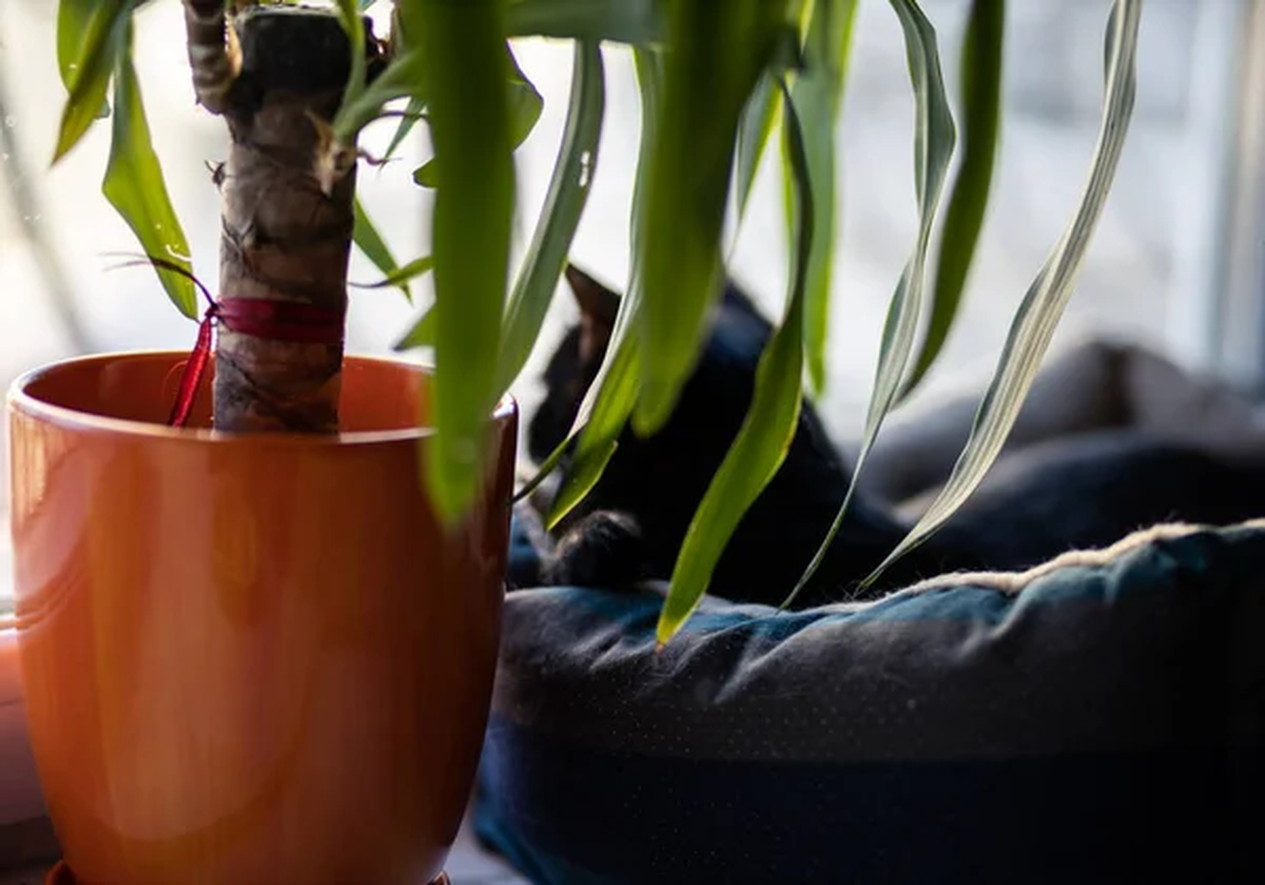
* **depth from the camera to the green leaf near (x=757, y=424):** 720 millimeters
